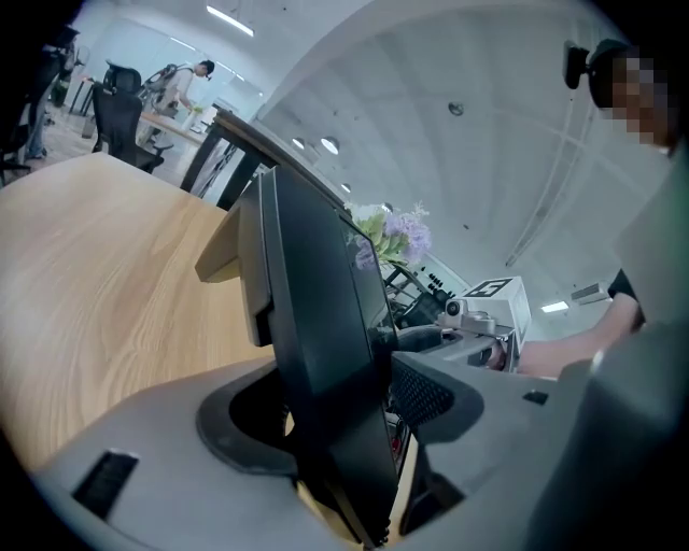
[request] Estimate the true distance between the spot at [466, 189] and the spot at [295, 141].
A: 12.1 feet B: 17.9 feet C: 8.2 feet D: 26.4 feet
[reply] B
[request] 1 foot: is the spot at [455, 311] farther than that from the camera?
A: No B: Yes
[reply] A
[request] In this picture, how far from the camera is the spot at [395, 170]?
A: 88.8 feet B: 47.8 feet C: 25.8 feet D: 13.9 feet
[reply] D
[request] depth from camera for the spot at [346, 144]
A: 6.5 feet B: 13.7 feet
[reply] B
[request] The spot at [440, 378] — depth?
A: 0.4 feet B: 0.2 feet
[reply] B
